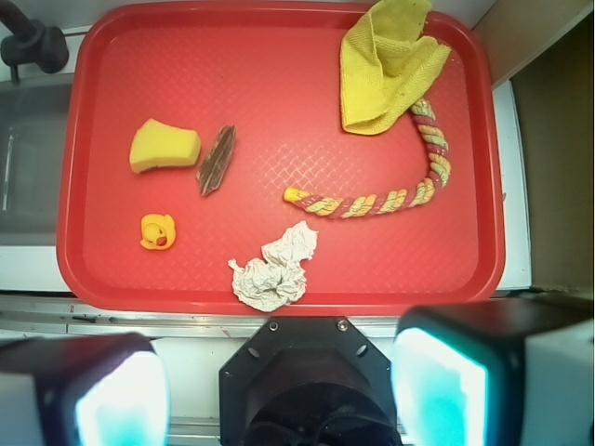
| duck pixel | (159,231) |
| tray (x, y) | (279,111) |
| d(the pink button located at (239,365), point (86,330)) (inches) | not in frame |
